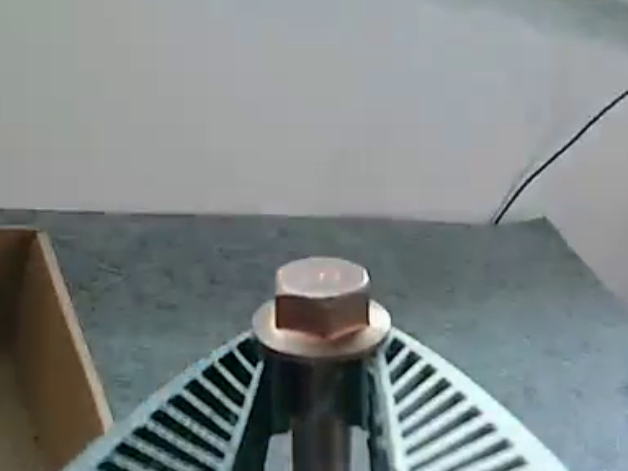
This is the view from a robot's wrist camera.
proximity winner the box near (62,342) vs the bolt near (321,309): bolt
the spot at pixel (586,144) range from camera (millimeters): 706
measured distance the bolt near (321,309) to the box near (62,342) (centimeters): 22
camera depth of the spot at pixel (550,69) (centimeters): 61
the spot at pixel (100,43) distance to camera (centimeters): 41
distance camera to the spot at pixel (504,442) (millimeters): 91
